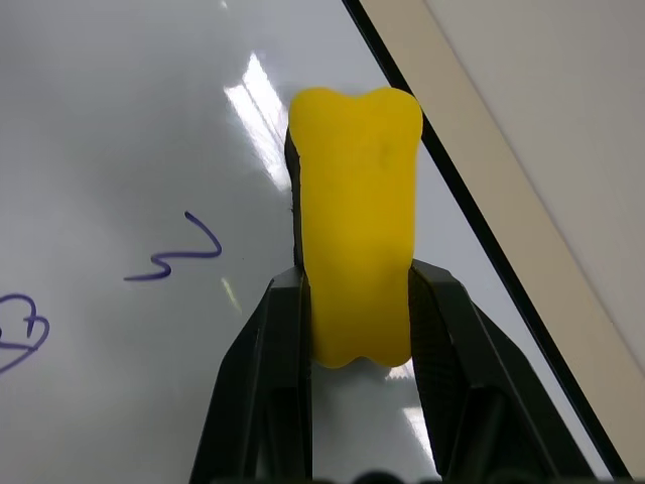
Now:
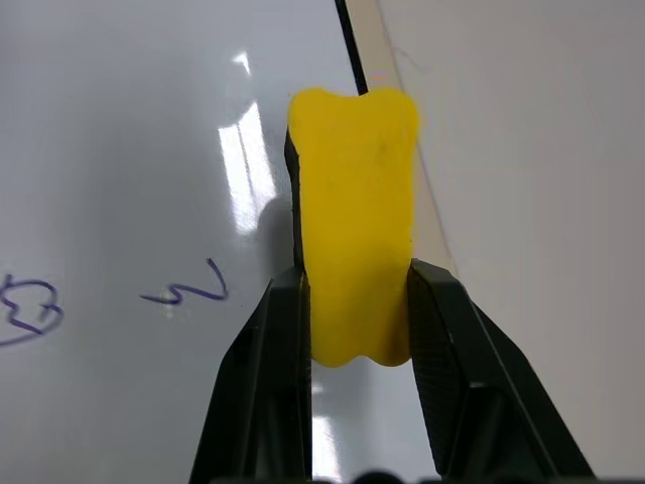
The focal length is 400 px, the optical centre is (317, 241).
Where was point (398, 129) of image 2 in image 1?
moved
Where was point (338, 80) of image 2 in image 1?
out of view
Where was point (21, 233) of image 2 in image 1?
out of view
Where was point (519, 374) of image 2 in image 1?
on the gripper
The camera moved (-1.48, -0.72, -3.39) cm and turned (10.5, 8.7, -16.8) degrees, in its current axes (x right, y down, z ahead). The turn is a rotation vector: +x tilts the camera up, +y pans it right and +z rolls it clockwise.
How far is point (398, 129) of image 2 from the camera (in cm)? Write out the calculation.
Same point in image 1: it moved, so can't triangulate
Depth by eye ≈ 9.5 cm
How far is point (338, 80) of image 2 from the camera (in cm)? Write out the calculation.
Same point in image 1: out of view, so can't triangulate
Depth by eye ≈ 16.5 cm
